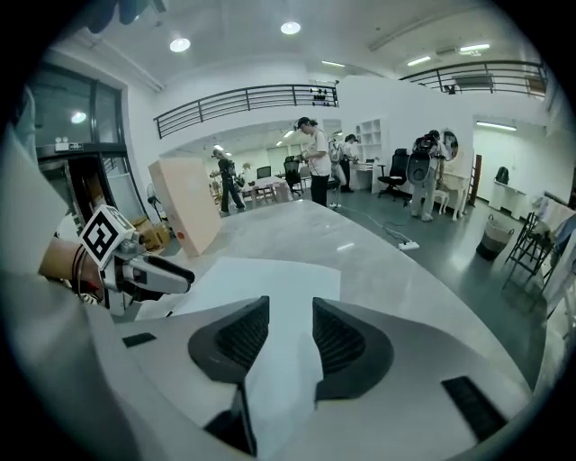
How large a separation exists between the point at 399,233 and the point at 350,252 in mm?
1763

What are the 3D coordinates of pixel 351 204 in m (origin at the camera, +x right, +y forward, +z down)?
(1.246, 2.649, -0.552)

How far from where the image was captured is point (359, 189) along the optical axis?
3.585 metres

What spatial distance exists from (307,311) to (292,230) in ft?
1.129

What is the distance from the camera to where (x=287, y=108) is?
3405 millimetres

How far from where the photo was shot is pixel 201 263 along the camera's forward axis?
36.8cm

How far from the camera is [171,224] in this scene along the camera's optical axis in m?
0.339

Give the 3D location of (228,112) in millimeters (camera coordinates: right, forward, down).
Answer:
(-1895, 3069, -3553)

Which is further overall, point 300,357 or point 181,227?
point 181,227

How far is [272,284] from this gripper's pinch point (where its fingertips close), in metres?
0.094

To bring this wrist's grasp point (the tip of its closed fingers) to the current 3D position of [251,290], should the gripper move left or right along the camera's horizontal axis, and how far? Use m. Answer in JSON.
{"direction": "left", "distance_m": 0.053}

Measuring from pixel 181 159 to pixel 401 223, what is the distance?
246.7 centimetres

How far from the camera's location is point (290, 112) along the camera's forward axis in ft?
11.397

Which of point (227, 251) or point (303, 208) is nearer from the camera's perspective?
point (227, 251)

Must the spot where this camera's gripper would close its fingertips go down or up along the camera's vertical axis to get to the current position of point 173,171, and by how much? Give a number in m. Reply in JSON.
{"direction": "up", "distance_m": 0.233}

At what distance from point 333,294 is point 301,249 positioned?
0.211m

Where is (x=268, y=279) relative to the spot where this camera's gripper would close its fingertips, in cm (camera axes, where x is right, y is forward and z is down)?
(-2.8, 9.6, 2.2)

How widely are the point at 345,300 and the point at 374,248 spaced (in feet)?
0.601

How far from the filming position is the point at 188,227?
1.208ft

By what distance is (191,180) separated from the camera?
399 mm

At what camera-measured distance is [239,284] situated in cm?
20.3

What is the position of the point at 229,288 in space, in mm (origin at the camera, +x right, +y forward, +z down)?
(-99, 197, 92)

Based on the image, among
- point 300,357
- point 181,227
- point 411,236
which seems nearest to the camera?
point 300,357

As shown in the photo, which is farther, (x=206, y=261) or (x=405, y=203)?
(x=405, y=203)

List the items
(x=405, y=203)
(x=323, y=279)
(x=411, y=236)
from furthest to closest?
(x=405, y=203)
(x=411, y=236)
(x=323, y=279)

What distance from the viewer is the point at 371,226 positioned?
6.001ft

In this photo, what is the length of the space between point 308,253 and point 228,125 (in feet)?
15.590
